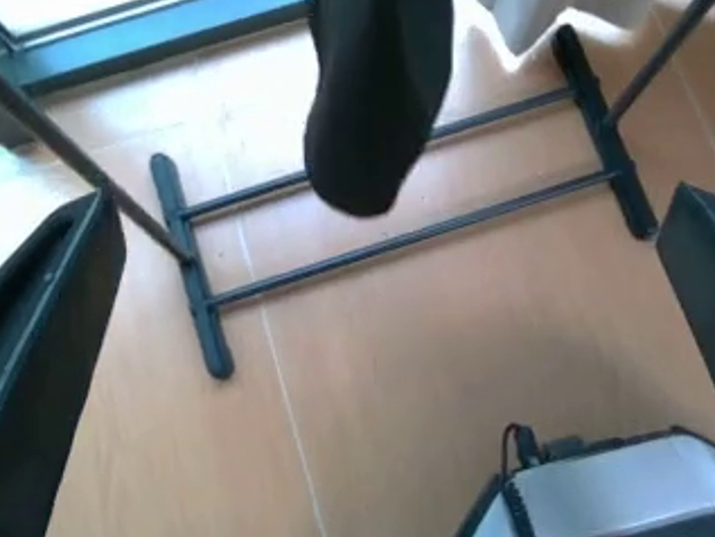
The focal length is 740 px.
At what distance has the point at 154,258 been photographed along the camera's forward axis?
4.194ft

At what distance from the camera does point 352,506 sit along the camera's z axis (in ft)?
3.915

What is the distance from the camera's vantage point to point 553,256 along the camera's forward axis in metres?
1.276

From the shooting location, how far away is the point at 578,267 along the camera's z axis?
1.272m

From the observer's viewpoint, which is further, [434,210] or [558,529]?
[434,210]

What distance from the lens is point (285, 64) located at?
1348 mm

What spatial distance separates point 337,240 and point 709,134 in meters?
0.692

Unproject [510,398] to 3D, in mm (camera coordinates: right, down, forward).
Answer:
(247, 211, 1227)

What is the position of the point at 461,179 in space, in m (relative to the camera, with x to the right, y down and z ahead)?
(0.178, -0.159, 1.306)

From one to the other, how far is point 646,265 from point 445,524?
0.548 meters

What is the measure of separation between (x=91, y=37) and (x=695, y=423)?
1.226m

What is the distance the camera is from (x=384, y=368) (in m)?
1.238

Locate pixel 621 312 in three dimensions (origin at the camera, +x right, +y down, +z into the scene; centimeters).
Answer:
(43.9, 7.3, 125.6)

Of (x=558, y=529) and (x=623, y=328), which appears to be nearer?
(x=558, y=529)

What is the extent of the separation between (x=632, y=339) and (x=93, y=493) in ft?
3.021

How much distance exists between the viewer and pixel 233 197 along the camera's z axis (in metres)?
1.279

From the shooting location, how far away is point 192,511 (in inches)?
46.84

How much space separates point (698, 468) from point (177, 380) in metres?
0.790

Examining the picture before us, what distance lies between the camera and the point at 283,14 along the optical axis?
132.7 cm

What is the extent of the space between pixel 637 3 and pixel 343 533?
3.306 ft

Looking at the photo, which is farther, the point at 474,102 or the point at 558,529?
the point at 474,102
